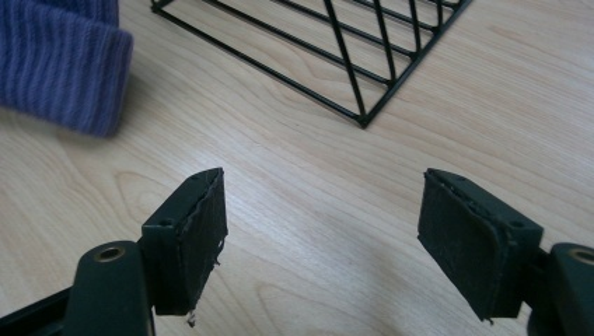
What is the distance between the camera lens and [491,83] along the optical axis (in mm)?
182

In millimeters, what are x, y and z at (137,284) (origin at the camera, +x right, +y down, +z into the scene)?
(-29, 21, 55)

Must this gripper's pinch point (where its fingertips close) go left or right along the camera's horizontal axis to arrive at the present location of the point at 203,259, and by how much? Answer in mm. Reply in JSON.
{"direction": "left", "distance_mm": 32}

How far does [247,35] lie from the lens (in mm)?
215

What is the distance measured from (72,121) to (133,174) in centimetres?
4.5

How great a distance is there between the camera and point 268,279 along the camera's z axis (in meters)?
0.13

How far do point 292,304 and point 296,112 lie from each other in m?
0.10

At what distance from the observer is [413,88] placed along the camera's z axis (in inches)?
7.20

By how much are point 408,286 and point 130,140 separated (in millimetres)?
164

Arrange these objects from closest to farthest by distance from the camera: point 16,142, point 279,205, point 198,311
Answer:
point 198,311 < point 279,205 < point 16,142

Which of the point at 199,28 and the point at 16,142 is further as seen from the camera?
the point at 199,28

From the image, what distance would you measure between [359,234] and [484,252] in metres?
0.07

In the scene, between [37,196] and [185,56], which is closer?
[37,196]

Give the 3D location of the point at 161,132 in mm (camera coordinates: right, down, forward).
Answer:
(-78, -21, 177)

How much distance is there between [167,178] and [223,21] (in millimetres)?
131

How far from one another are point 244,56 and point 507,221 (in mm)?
179

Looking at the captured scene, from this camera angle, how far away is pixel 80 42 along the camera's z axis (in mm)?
153

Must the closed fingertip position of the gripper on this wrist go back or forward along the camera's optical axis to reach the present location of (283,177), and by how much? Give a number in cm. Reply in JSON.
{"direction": "forward", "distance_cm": 4.5}

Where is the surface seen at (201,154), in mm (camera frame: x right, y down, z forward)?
(-52, -7, 167)

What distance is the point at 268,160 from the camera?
0.16 meters

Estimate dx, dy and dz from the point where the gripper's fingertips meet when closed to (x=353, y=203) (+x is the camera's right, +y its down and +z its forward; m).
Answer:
(0.019, 0.011, 0.036)

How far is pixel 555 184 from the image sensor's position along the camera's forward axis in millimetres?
149

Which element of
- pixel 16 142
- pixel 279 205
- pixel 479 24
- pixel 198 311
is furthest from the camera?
pixel 479 24

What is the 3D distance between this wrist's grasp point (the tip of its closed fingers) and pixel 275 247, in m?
0.04

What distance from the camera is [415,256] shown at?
0.14 m

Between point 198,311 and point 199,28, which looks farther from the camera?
point 199,28

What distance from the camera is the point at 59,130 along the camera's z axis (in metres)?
0.18
